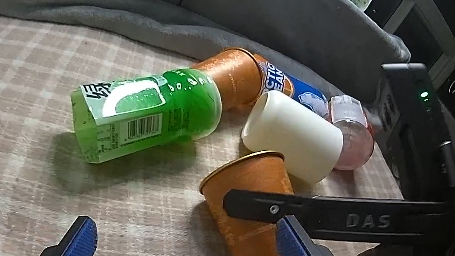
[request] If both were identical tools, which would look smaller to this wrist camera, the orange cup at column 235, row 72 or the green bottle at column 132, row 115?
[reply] the orange cup
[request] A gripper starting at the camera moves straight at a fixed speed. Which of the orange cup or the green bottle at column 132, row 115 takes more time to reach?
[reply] the orange cup
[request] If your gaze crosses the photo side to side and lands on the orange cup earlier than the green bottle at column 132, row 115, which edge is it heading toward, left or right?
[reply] left
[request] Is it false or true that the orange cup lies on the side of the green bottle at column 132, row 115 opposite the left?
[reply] true
